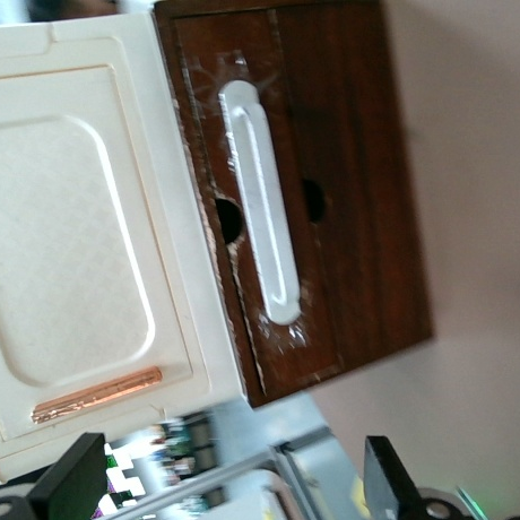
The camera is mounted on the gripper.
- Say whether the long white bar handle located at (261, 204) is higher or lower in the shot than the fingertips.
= higher
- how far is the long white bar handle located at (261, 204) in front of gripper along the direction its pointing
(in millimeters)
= 226
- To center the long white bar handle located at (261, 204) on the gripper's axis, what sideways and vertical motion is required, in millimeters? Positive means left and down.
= -11, -79
